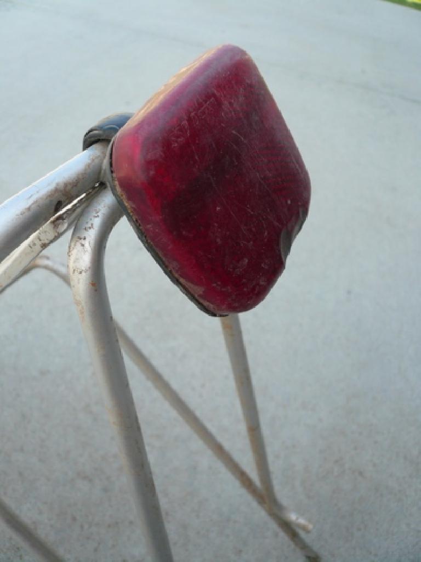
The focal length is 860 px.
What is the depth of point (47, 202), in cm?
26.4
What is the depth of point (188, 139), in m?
0.28
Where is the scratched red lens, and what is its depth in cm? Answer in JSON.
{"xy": [213, 182], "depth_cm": 28.8}
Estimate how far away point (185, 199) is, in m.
0.28
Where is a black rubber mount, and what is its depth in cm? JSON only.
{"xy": [142, 236], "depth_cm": 28.1}
